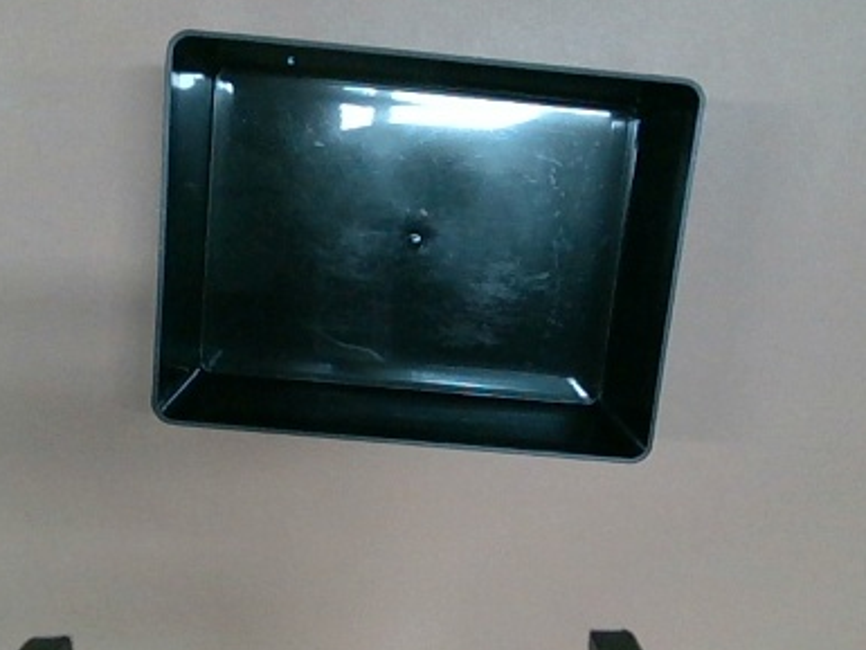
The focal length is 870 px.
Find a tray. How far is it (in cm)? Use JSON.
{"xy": [421, 248], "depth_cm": 63.8}
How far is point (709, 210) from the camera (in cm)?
63.2
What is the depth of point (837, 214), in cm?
63.2
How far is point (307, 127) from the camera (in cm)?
62.0
